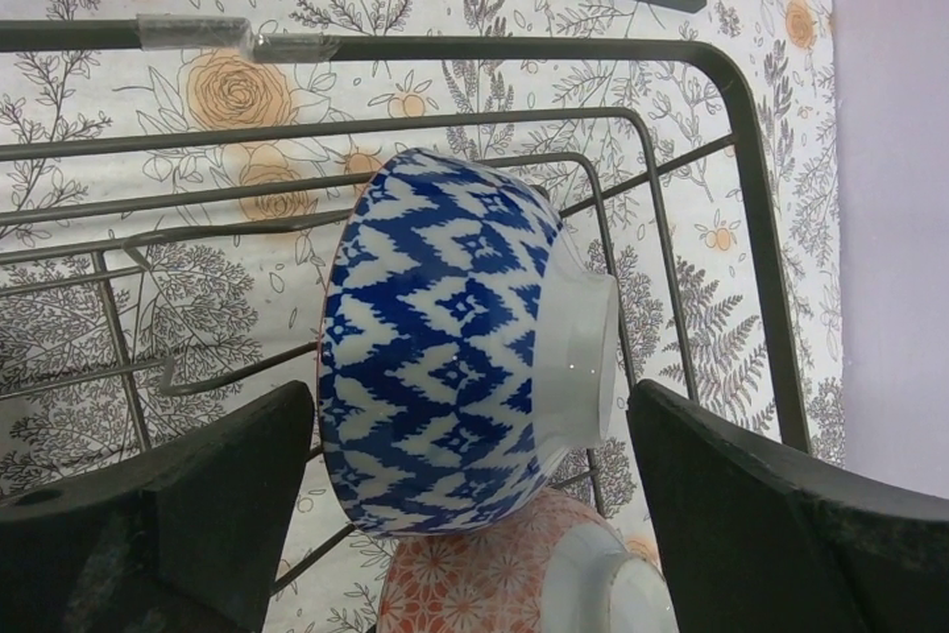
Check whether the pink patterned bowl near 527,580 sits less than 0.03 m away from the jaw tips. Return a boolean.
False
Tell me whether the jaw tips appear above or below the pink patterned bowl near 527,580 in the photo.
Above
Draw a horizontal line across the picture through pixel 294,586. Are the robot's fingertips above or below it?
Above
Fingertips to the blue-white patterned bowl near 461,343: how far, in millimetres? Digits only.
34
